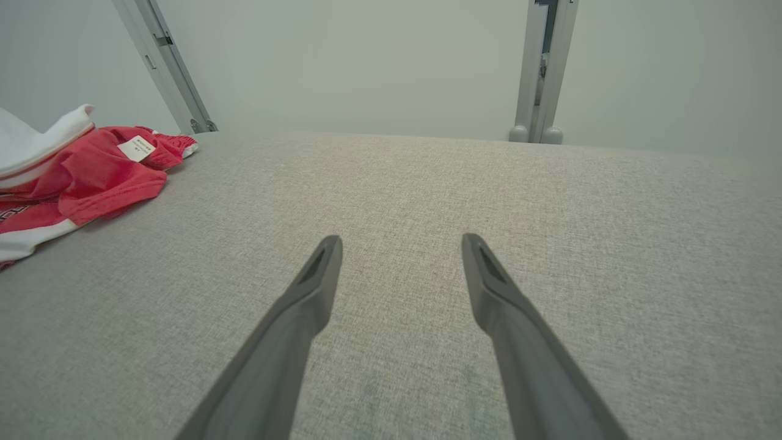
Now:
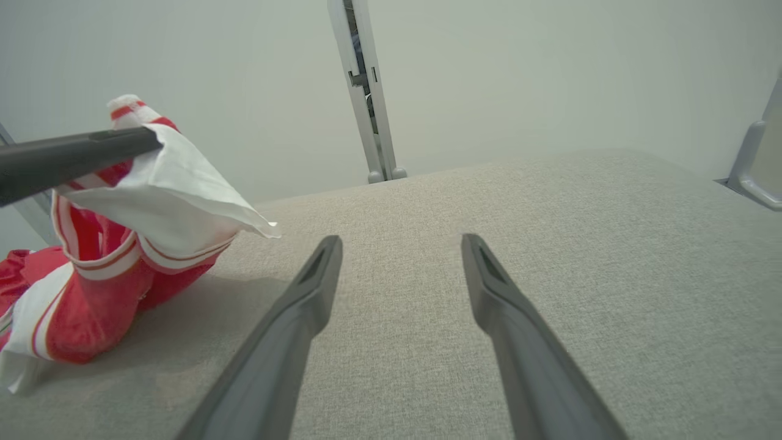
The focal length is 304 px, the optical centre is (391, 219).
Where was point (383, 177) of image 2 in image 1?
[529, 135]
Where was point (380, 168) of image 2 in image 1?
[528, 124]
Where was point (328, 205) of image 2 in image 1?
[493, 163]
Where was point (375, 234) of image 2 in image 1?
[588, 238]
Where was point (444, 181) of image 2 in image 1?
[694, 173]
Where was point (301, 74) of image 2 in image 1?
out of view
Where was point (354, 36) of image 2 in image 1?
out of view
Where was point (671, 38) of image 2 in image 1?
out of view
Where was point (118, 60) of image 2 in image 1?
out of view
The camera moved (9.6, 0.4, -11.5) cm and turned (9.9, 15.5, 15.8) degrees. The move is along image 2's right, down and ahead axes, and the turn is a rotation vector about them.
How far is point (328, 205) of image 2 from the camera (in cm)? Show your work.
Match in image 1: (493, 163)
Lens distortion: small
Without the rotation = (493, 163) rotated by (-9.9, -15.5, -15.8) degrees = (396, 204)
Shift in x = 396 − 328 = 68 px
Pixels from centre = 396 − 391 = 5 px
Depth = (focal length × move right − pixels from centre × move ahead) ÷ shift = (304 × 9.6 − 5 × (-11.5)) ÷ 68 = (2918.4 − (-57.5)) ÷ 68 = 2975.9 ÷ 68 = 43.8 cm
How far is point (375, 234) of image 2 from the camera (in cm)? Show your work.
Match in image 1: (588, 238)
Lens distortion: small
Without the rotation = (588, 238) rotated by (-9.9, -15.5, -15.8) degrees = (493, 247)
Shift in x = 493 − 375 = 118 px
Pixels from centre = 493 − 391 = 102 px
Depth = (focal length × move right − pixels from centre × move ahead) ÷ shift = (304 × 9.6 − 102 × (-11.5)) ÷ 118 = (2918.4 − (-1173)) ÷ 118 = 4091.4 ÷ 118 = 34.7 cm
